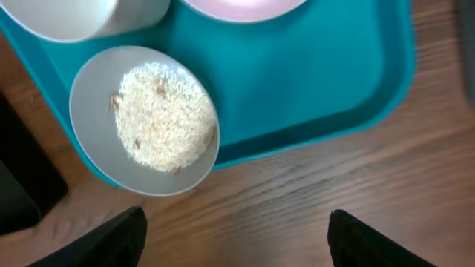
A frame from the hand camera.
<question>gap between jaw tips and the white cup, in inches? Just the number.</question>
<answer>5.3</answer>
<question>Sideways distance, fingertips to the white bowl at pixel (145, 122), in inches? Just the number. Positive means right.</question>
<answer>-3.2</answer>
<question>Work out how the tool tip must move in its own frame to touch the teal tray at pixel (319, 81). Use inches. Just the number. Positive means right and down and forward.</question>
<answer>2.6, -1.0, 4.8</answer>
<question>If we only count the gripper's forward direction, how far is the white bowl from the fingertips, in inches? Just the number.</question>
<answer>4.9</answer>
